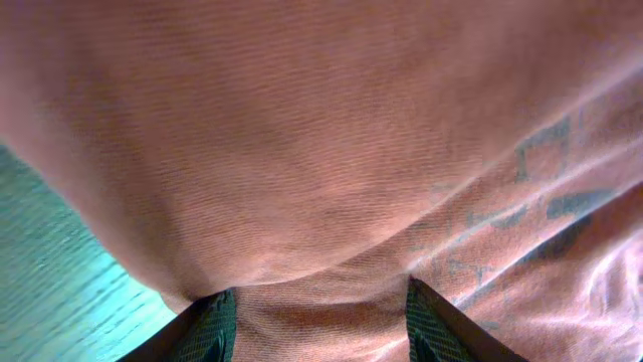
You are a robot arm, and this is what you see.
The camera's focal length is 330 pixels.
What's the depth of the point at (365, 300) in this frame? 13.6 cm.
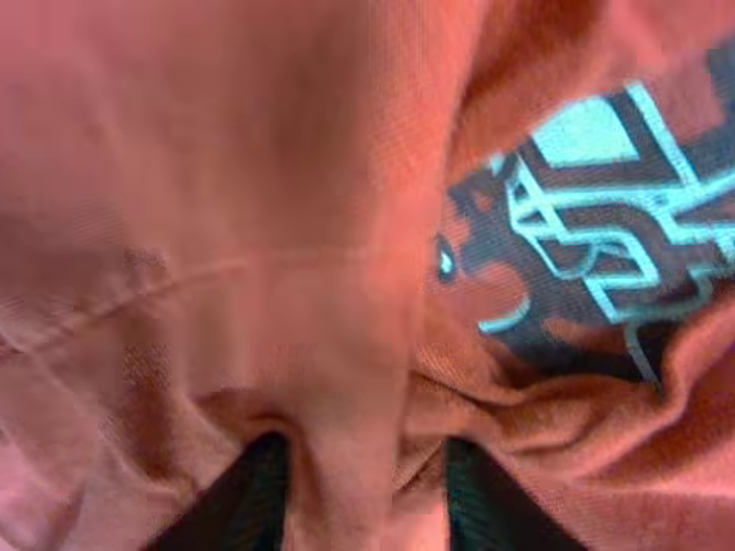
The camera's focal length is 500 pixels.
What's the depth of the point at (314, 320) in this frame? 8.6 cm.
